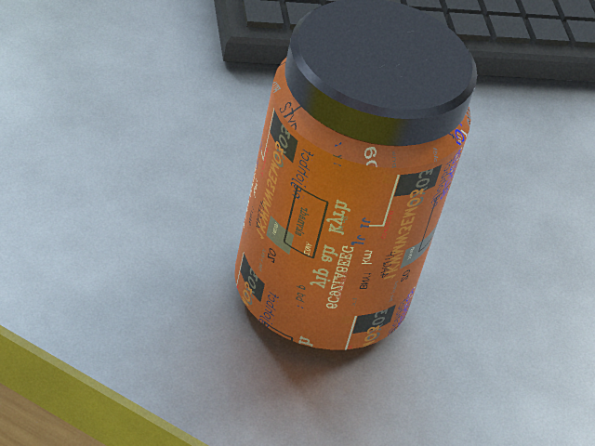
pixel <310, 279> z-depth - 485 millimeters
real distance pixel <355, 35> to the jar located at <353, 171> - 45 millimeters
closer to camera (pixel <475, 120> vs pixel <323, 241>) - pixel <323, 241>
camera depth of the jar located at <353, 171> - 449 millimeters
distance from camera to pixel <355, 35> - 460 millimeters
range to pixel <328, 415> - 493 millimeters
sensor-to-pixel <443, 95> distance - 446 millimeters
